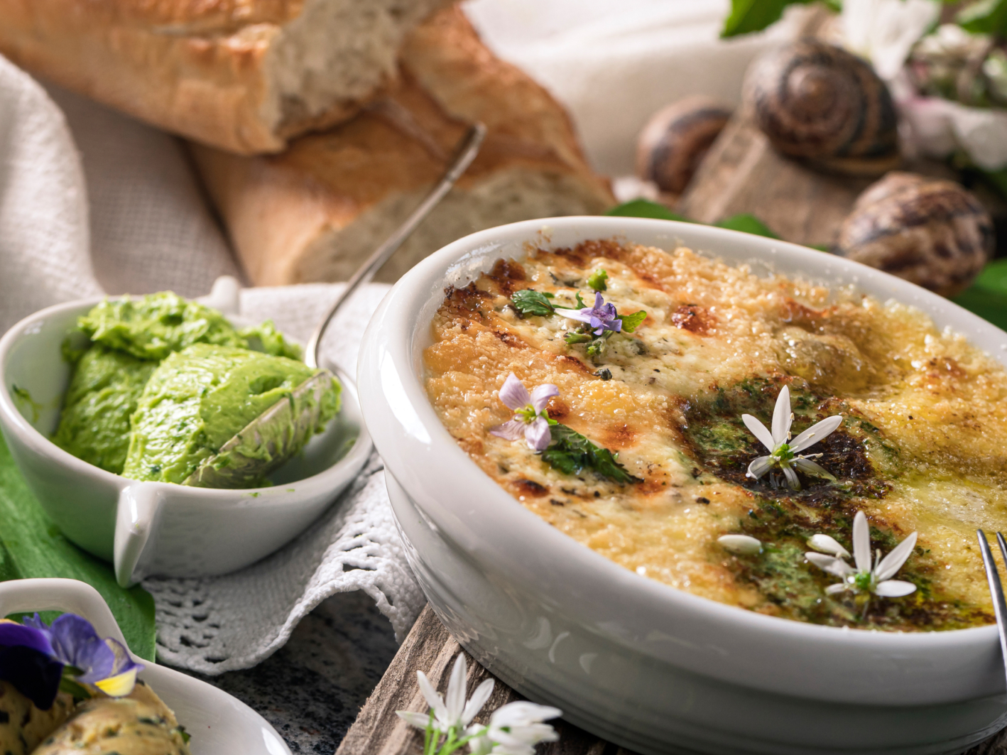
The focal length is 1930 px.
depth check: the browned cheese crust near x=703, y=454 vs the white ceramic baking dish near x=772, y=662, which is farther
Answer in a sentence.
The browned cheese crust is deeper.
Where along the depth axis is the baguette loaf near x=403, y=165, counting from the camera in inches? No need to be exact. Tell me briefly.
Around 20 in.
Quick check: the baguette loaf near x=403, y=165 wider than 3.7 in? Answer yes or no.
No
